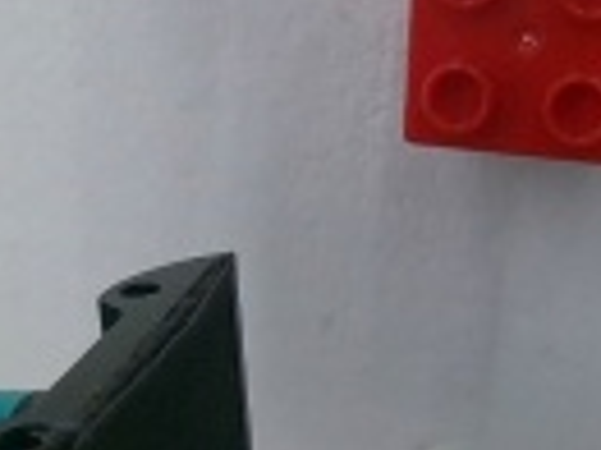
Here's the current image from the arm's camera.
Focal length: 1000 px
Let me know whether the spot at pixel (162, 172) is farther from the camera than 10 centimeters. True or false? True.
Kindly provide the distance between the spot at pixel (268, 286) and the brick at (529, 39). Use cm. Approx. 8.0 centimeters.
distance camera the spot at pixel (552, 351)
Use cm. Approx. 17.5 centimeters.
